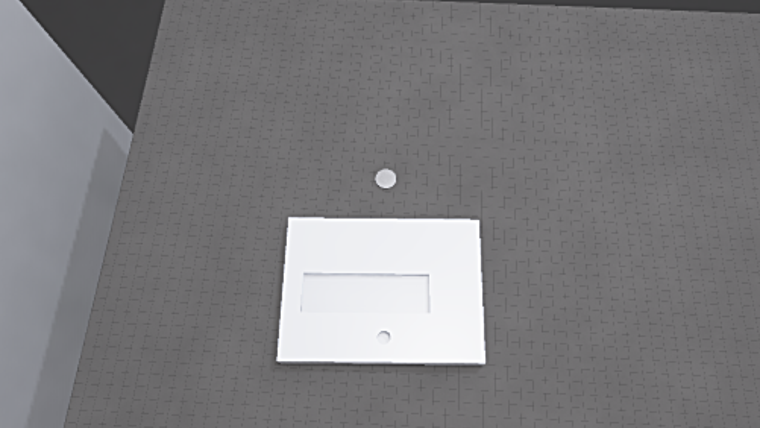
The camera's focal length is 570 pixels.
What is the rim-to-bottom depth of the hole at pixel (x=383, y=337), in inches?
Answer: 0.4
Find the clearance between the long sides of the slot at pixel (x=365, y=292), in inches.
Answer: 1.6
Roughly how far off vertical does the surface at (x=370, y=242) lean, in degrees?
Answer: 90
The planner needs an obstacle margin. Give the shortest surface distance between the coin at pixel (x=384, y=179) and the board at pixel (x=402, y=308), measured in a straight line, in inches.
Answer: 1.6
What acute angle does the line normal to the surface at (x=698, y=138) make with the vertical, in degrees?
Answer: 0
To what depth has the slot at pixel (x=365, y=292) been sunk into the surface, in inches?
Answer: 0.3
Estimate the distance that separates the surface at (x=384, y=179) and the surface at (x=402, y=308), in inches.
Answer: 5.7
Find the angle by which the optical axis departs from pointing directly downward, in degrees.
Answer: 22
